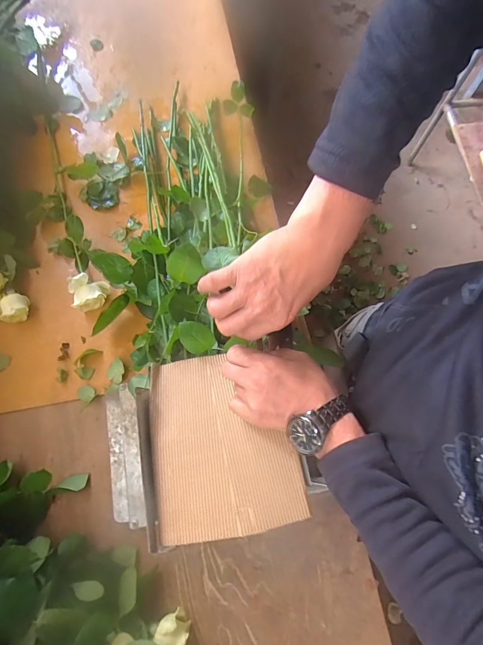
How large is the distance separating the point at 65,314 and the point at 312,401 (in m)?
0.49

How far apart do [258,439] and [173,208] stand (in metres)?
0.44

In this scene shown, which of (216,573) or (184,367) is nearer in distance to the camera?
(184,367)

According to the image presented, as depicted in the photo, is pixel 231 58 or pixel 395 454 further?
pixel 231 58

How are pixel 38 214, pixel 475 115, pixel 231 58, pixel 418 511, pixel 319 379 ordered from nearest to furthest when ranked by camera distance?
pixel 418 511 → pixel 319 379 → pixel 38 214 → pixel 231 58 → pixel 475 115

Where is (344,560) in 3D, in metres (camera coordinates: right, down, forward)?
(0.155, 0.357, 0.511)

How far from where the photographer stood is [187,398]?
438 mm

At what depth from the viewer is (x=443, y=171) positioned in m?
1.58

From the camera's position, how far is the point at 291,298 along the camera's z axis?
13.11 inches

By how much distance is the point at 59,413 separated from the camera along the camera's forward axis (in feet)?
1.90

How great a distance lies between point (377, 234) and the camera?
1.46 m

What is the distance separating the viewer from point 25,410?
22.77 inches

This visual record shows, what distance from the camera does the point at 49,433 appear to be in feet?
1.87

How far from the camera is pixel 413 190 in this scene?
5.035ft

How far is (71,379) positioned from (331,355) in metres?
0.44

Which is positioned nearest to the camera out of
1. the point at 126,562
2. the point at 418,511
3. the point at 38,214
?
the point at 418,511

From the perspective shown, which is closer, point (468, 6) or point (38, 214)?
point (468, 6)

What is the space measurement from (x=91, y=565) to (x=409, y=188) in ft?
5.60

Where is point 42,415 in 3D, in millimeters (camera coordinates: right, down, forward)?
(-336, 156, 578)

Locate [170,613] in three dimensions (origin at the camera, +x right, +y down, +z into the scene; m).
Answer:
(-0.099, 0.409, 0.480)

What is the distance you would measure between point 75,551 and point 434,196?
177.4cm

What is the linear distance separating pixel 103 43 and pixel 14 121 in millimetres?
318

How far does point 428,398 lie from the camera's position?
0.29m
